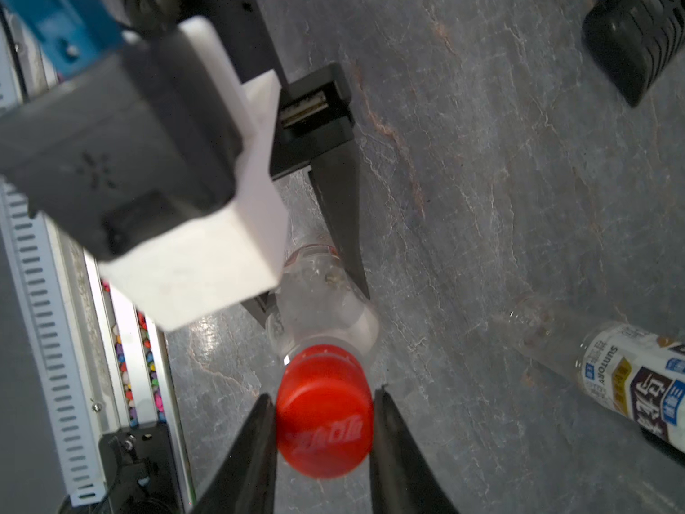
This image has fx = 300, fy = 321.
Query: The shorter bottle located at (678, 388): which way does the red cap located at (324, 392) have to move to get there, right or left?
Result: right
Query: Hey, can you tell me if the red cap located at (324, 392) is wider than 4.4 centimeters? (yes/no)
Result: no
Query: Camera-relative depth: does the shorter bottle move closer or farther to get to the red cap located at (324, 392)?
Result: closer
